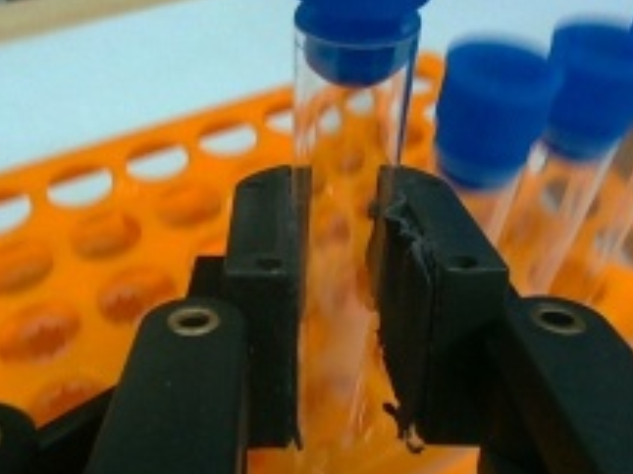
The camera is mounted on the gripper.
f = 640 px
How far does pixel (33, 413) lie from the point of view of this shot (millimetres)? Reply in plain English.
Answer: 123 mm or so.
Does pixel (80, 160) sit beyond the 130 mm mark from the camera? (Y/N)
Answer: Y
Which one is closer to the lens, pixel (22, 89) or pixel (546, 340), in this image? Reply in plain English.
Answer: Looks like pixel (546, 340).
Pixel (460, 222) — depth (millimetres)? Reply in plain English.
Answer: Estimated at 79 mm.
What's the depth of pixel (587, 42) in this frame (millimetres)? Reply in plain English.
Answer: Estimated at 99 mm.
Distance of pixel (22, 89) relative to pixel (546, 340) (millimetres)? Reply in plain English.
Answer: Best guess: 289 mm.
